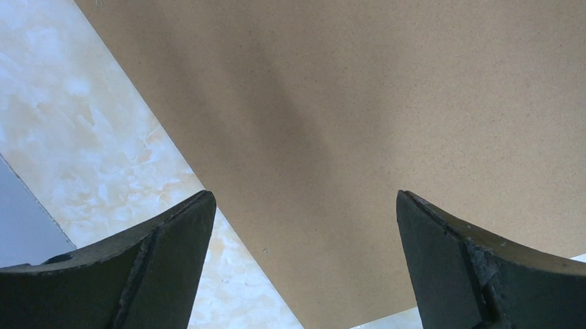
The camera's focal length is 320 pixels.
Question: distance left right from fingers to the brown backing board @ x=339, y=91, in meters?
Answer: About 0.022 m right, I think.

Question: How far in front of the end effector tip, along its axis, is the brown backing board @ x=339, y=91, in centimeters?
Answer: 7.9 cm in the pointing direction.

